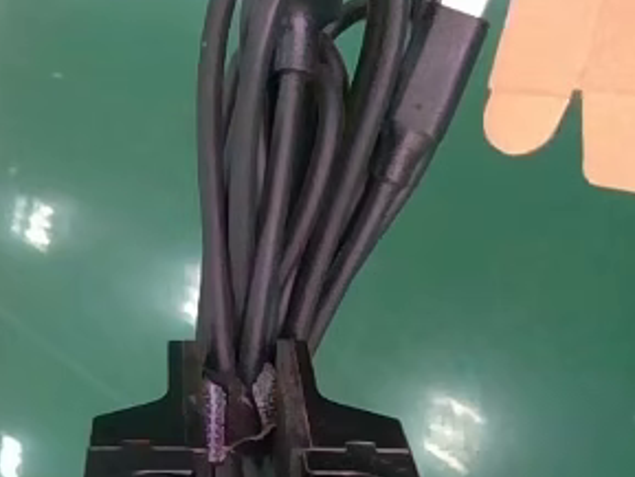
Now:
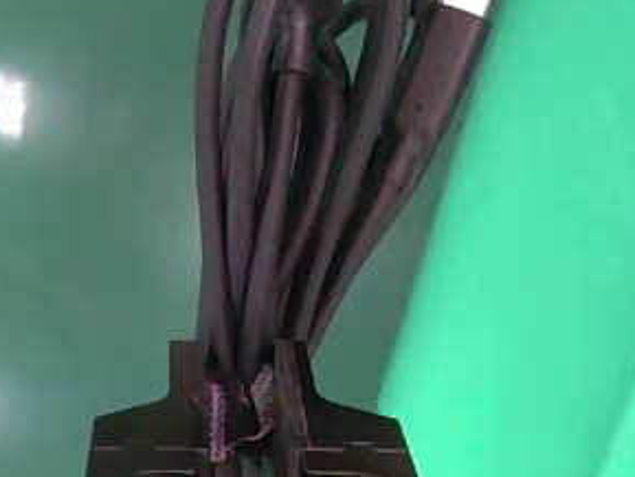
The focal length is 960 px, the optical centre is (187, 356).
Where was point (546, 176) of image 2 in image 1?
out of view
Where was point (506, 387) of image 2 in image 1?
out of view
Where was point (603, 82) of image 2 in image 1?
out of view
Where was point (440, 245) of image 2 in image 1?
out of view
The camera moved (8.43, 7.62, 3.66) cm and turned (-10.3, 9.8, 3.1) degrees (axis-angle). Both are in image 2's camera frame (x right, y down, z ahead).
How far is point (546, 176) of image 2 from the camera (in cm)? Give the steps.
In image 1: out of view, so can't triangulate
Depth ≈ 41.7 cm
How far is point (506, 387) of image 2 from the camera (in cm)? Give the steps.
In image 1: out of view, so can't triangulate
Depth ≈ 44.4 cm
